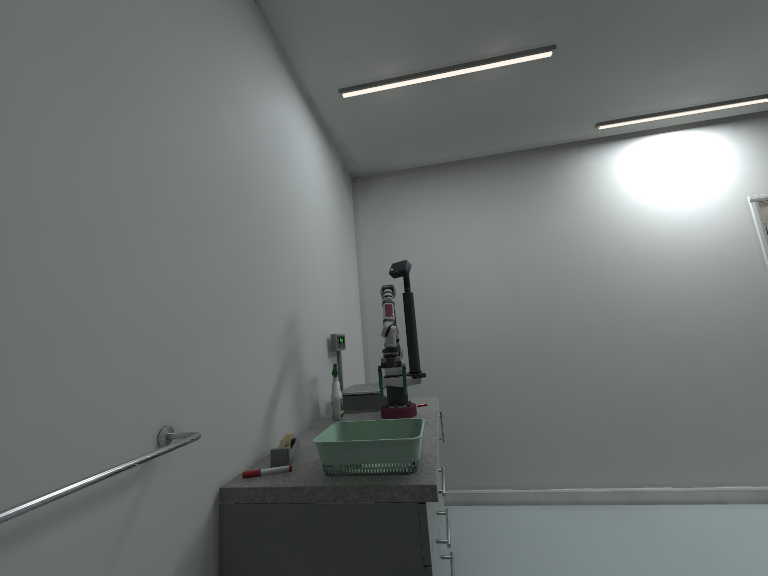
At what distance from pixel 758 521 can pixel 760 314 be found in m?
1.304

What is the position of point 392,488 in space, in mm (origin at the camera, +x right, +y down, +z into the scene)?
(21, 493, 800)

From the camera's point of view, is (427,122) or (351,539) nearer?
(351,539)

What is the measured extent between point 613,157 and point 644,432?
2064 millimetres

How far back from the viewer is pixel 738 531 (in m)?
1.846

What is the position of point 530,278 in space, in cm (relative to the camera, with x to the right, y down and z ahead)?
(114.6, -7.4, 254.3)

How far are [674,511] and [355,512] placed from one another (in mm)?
2482

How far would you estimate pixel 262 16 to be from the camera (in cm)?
145.8

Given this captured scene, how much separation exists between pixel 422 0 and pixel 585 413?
2.684m

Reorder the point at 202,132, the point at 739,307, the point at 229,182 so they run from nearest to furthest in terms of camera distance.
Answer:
1. the point at 202,132
2. the point at 229,182
3. the point at 739,307

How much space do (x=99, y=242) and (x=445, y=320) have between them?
2259 millimetres

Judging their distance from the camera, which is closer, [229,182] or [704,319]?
[229,182]

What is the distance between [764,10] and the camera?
163.1cm

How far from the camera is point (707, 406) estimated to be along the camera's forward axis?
2226mm

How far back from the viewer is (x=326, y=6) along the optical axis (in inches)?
56.68

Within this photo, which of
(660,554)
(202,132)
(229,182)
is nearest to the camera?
(202,132)

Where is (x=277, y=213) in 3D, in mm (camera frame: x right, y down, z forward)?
(-457, -320, 1396)

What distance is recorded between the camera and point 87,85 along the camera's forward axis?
638 millimetres

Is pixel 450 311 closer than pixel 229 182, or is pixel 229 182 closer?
pixel 229 182

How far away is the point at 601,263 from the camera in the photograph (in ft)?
8.118

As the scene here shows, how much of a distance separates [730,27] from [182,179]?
273.2 cm

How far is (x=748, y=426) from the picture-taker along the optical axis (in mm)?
2172

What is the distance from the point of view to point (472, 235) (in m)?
2.669
